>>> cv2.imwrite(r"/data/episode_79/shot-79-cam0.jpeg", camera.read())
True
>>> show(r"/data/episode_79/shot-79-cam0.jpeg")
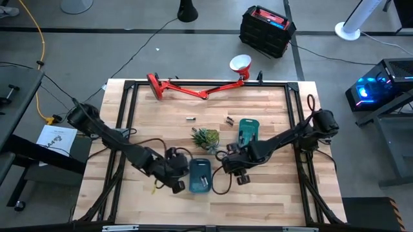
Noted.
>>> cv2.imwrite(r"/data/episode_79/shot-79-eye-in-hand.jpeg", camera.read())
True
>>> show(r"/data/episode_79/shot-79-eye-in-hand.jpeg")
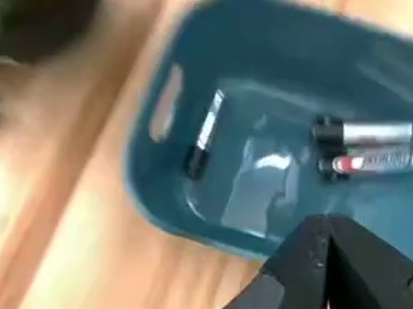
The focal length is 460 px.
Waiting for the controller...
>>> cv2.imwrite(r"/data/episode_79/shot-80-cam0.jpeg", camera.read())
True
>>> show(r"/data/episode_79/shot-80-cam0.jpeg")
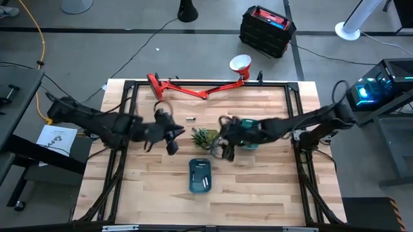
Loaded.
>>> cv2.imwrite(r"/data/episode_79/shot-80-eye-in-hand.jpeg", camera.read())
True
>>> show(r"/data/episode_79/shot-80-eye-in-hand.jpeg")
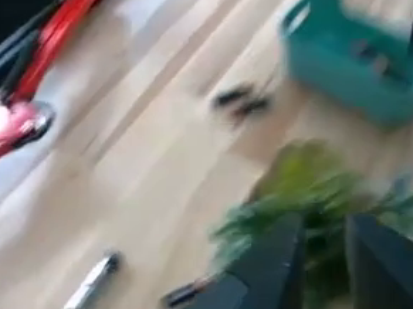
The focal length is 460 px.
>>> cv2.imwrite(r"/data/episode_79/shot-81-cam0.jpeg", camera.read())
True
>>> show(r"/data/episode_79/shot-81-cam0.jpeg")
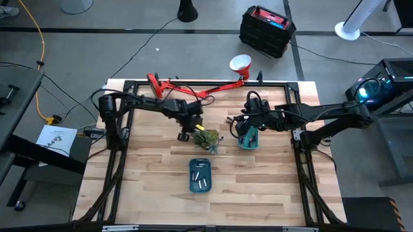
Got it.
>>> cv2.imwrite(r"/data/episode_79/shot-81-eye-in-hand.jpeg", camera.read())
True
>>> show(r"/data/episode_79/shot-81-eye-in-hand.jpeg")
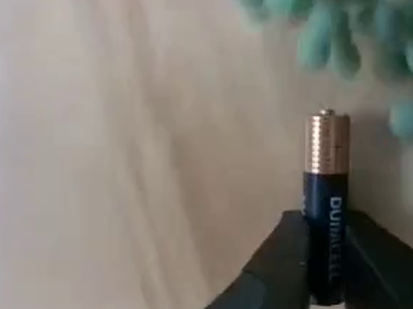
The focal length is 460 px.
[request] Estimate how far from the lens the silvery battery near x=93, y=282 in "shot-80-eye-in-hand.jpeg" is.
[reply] 36 centimeters
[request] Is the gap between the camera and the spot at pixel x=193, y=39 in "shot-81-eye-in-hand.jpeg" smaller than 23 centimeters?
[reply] yes
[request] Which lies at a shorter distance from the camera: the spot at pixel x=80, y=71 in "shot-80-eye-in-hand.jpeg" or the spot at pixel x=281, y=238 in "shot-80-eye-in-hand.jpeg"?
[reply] the spot at pixel x=281, y=238 in "shot-80-eye-in-hand.jpeg"
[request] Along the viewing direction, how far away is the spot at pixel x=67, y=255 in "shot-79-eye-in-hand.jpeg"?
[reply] 23 centimeters
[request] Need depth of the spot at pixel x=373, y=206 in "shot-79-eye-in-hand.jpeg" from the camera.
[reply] 22 centimeters
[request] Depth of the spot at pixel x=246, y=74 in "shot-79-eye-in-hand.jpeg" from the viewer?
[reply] 23 centimeters
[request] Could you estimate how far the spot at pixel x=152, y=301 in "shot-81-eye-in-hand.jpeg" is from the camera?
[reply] 12 centimeters
